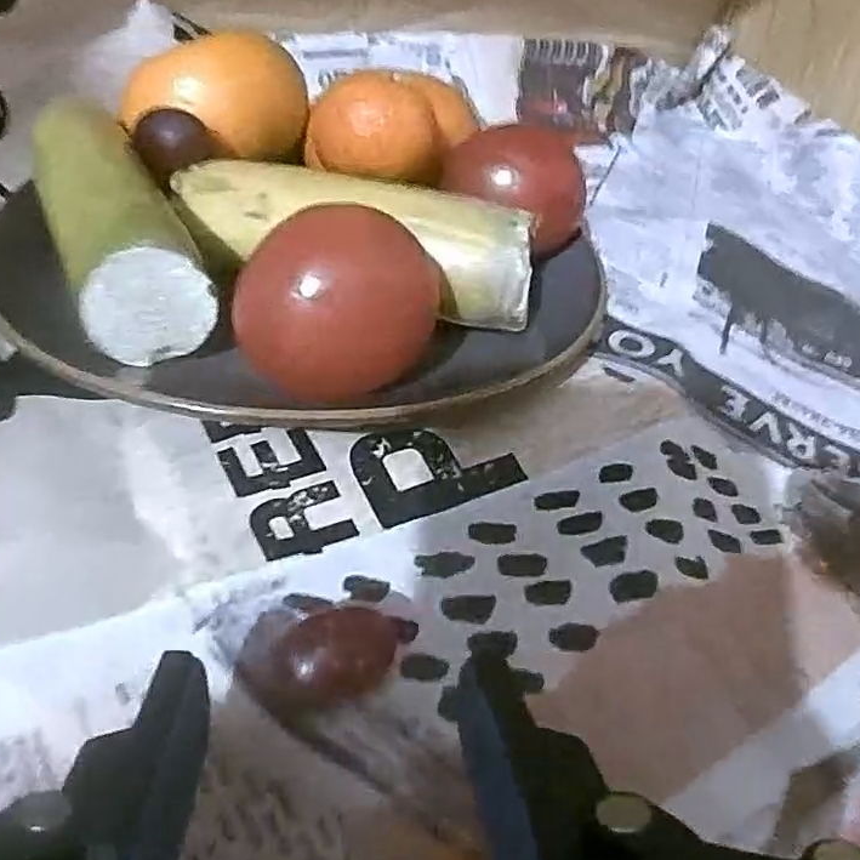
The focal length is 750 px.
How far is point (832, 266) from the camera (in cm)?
29.6
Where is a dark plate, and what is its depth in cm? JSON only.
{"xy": [467, 364], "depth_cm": 18.9}
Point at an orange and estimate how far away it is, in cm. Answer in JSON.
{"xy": [238, 85], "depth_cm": 21.7}
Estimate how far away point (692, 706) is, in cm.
14.5
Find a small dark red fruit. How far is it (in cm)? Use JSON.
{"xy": [520, 166], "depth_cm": 20.8}
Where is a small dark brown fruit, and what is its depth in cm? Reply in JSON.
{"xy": [319, 660], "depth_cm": 14.0}
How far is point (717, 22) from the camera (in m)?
0.377
